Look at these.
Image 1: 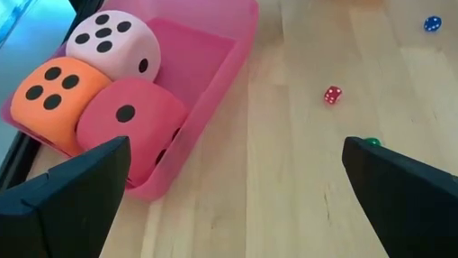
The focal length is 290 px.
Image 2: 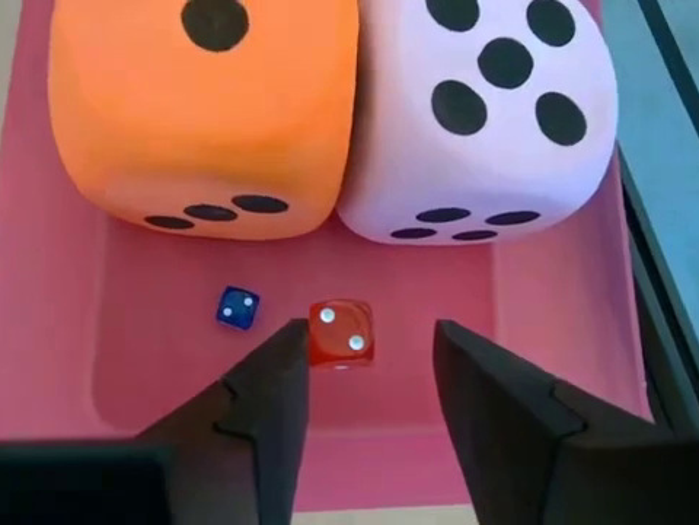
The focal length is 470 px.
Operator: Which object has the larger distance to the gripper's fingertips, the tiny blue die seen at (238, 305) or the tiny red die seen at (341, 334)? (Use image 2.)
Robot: tiny blue die
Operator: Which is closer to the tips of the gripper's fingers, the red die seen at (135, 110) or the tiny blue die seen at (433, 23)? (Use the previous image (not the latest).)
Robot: red die
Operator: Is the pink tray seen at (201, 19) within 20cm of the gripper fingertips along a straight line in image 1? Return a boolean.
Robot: False
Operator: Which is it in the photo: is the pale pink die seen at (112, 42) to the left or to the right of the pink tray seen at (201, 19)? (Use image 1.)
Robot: left
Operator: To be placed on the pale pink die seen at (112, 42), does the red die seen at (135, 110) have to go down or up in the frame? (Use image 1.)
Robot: up
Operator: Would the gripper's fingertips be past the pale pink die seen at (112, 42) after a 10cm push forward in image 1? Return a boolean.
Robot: False
